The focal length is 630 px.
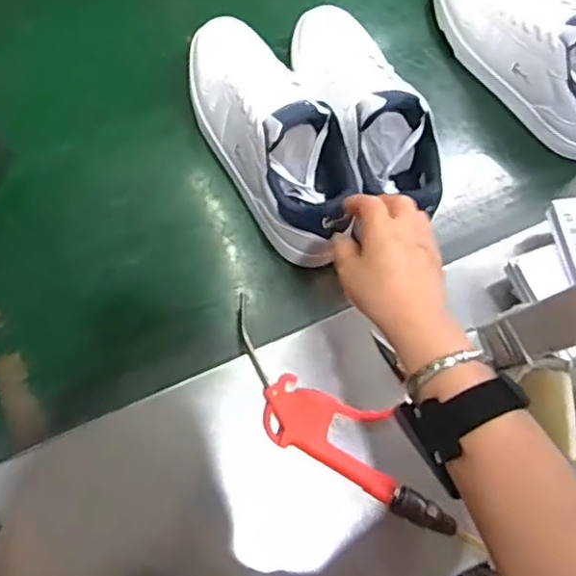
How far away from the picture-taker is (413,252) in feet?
1.47

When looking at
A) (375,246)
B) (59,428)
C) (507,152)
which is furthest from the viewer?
(507,152)

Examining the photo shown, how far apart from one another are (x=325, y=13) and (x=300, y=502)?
504 millimetres

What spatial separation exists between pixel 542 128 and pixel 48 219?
1.767ft

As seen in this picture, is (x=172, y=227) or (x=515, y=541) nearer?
(x=515, y=541)

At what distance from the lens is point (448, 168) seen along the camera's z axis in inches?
28.02

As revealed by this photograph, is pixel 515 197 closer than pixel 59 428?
No

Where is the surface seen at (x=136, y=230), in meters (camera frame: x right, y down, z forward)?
(-0.157, -0.060, 0.639)

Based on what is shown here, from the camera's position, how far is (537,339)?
1.721 feet

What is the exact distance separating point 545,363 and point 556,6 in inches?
14.49

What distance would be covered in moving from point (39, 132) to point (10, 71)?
77mm

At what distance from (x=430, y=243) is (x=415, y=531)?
0.29 meters

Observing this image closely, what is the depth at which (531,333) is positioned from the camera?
53.4cm

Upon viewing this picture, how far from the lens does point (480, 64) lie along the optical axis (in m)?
0.70

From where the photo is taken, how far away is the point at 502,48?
0.68m

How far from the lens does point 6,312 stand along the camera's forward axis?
599 millimetres

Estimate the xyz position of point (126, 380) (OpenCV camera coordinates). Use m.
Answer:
(-0.152, 0.085, 0.596)

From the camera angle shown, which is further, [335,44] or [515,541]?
[335,44]

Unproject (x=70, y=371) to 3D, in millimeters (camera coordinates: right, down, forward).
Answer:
(-205, 76, 593)

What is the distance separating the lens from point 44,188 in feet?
2.07

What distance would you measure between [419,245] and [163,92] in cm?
36.4

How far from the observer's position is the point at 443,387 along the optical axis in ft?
1.33

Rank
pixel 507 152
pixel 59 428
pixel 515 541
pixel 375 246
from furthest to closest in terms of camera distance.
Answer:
pixel 507 152 → pixel 59 428 → pixel 375 246 → pixel 515 541
